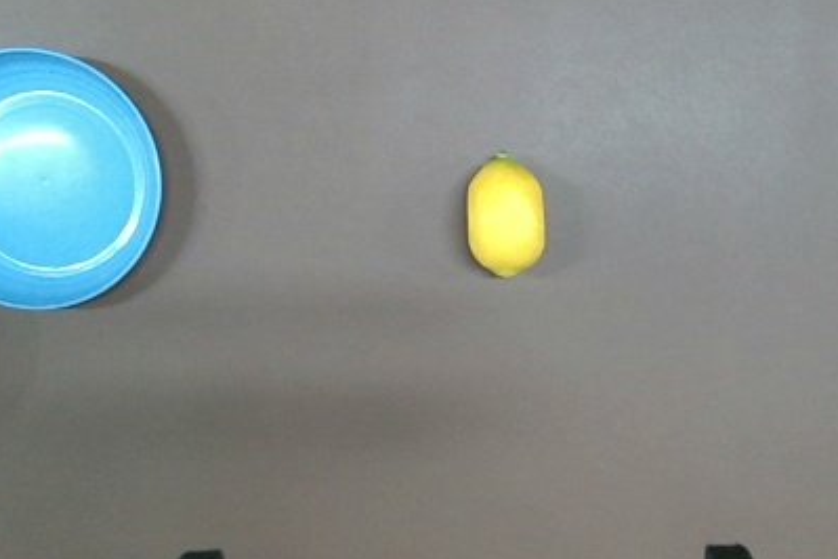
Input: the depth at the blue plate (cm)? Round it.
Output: 62
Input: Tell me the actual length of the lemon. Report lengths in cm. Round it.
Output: 9
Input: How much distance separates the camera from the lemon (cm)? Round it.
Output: 59
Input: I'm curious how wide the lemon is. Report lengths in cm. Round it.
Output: 6
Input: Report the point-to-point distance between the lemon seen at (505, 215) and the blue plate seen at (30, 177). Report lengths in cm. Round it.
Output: 37
